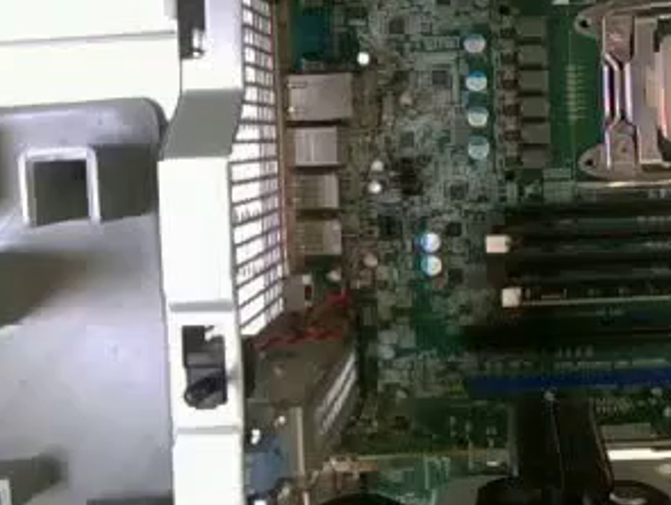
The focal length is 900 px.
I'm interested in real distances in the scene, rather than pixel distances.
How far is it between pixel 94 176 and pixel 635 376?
22.2 cm

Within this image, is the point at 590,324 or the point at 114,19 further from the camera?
the point at 114,19

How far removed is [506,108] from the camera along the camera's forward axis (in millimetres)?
347

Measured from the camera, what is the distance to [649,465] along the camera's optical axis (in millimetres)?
286

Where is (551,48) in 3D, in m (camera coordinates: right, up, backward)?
(0.085, 0.081, -0.342)

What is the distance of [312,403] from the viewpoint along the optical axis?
279mm

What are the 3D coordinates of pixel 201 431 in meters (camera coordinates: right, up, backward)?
(-0.031, -0.041, -0.224)

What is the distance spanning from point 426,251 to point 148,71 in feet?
0.468

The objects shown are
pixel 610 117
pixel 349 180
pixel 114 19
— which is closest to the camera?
pixel 610 117

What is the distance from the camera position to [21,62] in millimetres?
401

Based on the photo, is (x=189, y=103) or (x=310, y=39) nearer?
(x=189, y=103)

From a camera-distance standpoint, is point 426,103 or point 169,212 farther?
point 426,103

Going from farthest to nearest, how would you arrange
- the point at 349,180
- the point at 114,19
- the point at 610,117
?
the point at 114,19
the point at 349,180
the point at 610,117

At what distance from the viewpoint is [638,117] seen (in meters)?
0.334

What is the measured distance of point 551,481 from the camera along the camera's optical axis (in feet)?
0.384

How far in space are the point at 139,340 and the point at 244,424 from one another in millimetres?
185

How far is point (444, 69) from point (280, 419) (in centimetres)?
15.8

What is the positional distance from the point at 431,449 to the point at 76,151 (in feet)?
0.572

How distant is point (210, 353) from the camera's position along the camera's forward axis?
0.731 ft

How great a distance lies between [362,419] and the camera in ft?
1.092

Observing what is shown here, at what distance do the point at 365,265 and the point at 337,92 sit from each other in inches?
2.82

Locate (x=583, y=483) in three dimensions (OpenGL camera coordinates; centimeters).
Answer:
(3.2, -3.0, -11.5)

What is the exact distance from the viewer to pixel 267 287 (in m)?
0.306
